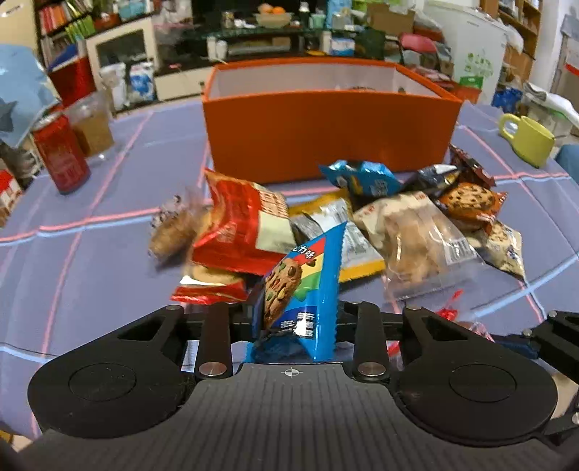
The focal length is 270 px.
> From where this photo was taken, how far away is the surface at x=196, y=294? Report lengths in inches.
7.0 inches
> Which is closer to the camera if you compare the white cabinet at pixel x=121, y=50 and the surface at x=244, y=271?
The surface at x=244, y=271
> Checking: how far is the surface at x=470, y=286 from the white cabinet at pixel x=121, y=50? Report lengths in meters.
1.945 meters
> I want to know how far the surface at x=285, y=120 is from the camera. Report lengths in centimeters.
23.5 centimeters
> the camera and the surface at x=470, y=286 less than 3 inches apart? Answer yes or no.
No
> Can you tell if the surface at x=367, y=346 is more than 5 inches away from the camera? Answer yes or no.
No
